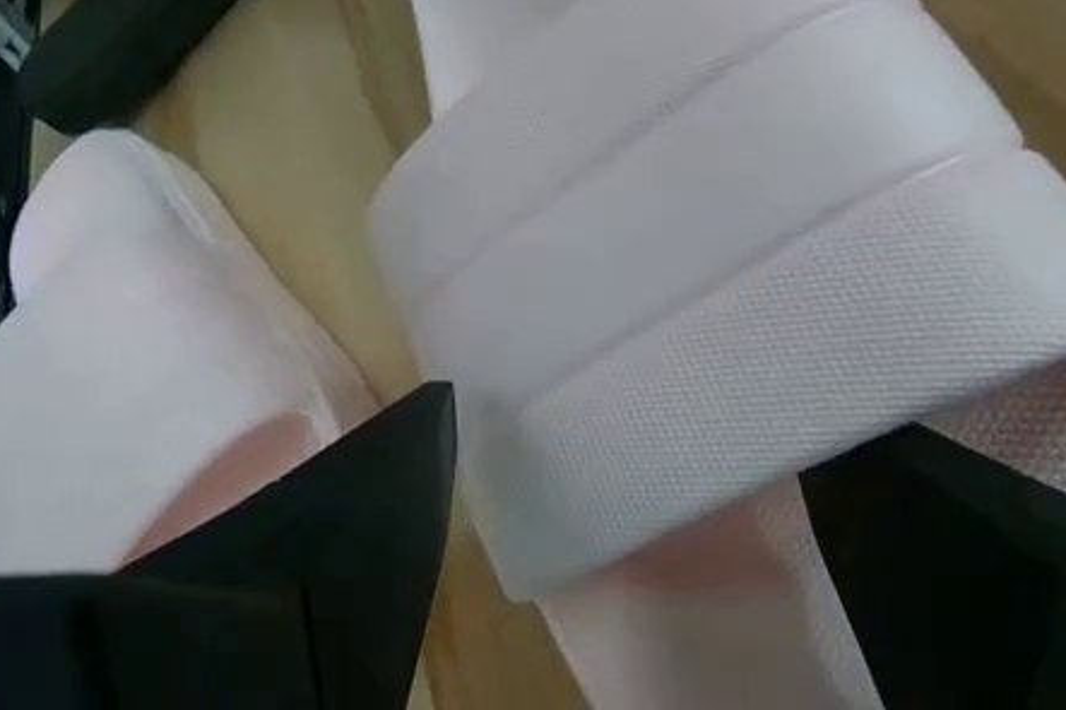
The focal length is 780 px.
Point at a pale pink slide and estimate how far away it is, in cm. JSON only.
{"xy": [742, 253], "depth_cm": 9.9}
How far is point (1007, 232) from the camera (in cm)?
8.6
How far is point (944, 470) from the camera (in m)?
0.076
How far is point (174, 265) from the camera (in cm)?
19.4
